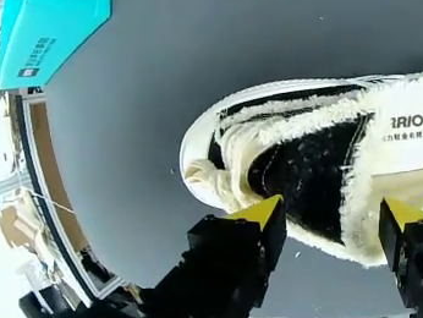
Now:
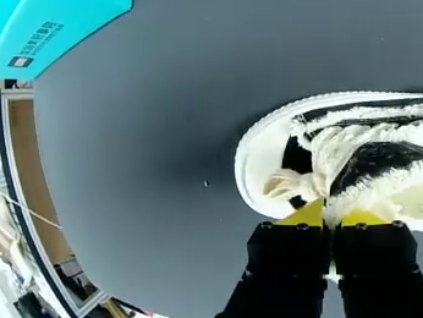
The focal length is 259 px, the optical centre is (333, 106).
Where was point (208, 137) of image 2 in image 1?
[172, 130]
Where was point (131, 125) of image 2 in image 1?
[117, 122]
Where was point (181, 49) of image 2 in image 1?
[148, 51]
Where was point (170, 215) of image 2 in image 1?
[151, 202]
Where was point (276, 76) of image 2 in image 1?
[222, 70]
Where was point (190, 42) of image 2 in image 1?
[154, 44]
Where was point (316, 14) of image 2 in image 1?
[255, 3]
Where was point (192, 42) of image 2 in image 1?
[156, 44]
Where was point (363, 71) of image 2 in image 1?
[302, 58]
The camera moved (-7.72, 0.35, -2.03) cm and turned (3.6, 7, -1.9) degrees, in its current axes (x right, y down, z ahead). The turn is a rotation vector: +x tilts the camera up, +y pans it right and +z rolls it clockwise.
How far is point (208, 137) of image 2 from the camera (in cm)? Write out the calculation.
In image 1: (172, 130)
Lens distortion: too large to triangulate
Depth ≈ 23.2 cm
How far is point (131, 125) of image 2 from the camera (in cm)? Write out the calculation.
In image 1: (117, 122)
Lens distortion: too large to triangulate
Depth ≈ 23.2 cm
